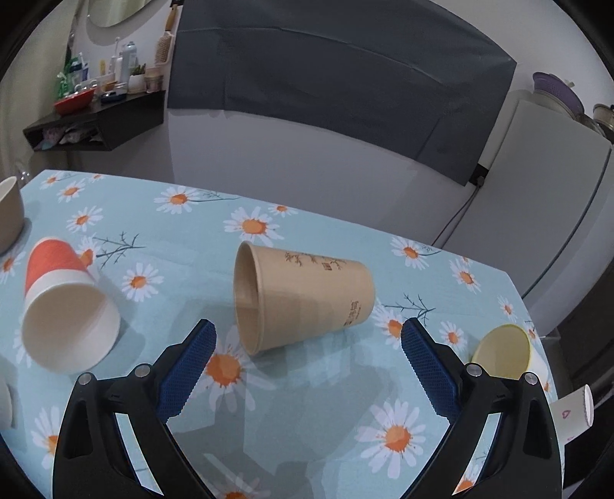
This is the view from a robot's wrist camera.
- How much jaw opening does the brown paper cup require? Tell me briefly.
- Looks like 0.057 metres.
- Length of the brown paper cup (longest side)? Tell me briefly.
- Looks like 0.098 metres.
